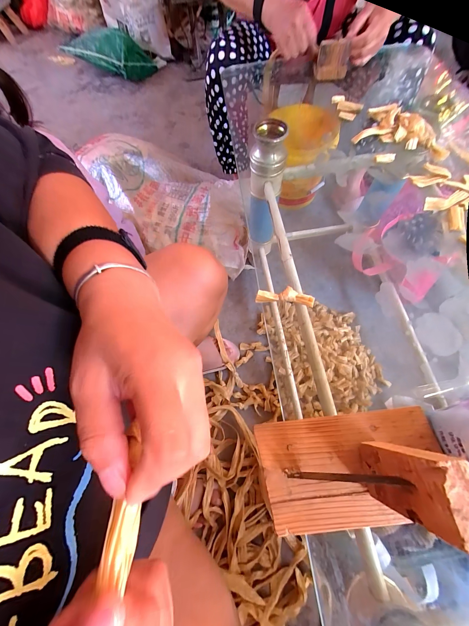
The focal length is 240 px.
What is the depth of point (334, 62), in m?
0.506
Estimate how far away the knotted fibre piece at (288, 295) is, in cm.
31.7
